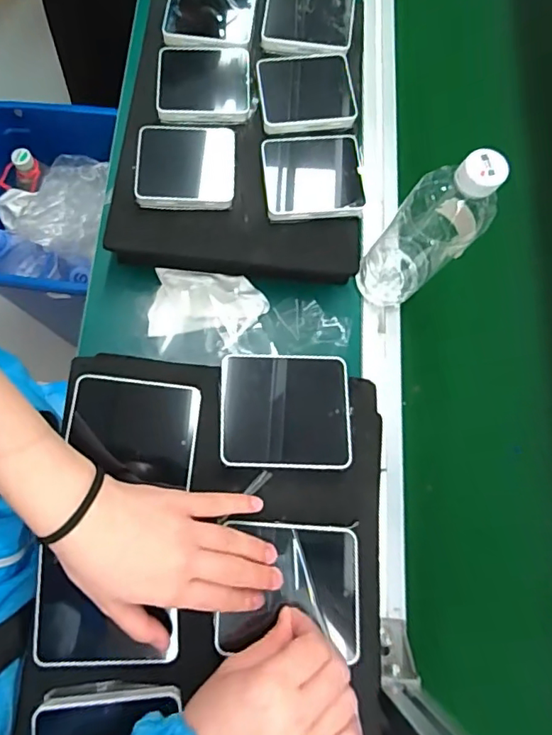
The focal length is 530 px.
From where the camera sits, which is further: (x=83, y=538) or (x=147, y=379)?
(x=147, y=379)

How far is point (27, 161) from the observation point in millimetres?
809

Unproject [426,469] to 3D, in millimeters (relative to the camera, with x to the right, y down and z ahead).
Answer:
(142, 93, 575)

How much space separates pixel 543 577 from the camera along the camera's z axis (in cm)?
56.6

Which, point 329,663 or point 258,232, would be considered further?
point 258,232

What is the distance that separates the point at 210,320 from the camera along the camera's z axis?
561mm

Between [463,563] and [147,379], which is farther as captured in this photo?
[463,563]

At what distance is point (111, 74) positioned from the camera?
4.215 feet

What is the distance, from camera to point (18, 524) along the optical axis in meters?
0.386

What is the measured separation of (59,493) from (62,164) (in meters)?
0.661

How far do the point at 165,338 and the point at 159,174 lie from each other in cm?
17.1

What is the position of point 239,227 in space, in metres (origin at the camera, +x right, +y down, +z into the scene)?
(-0.042, -0.148, 0.522)

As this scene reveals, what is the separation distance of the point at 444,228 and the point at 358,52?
268 mm

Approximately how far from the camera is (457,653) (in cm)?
54.3

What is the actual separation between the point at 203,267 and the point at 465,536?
0.372 meters

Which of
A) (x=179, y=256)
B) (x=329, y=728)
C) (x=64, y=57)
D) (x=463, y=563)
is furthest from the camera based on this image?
(x=64, y=57)

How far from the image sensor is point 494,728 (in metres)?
0.524

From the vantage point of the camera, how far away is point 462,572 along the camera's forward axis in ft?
1.846

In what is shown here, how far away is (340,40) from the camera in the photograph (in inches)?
22.13

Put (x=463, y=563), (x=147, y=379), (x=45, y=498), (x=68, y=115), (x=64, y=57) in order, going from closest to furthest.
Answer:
(x=45, y=498)
(x=147, y=379)
(x=463, y=563)
(x=68, y=115)
(x=64, y=57)

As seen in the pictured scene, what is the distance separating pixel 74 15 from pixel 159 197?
980mm

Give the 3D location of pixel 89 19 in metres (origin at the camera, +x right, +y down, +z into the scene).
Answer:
(-0.447, -0.836, 1.112)

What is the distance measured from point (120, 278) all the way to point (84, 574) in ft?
1.086
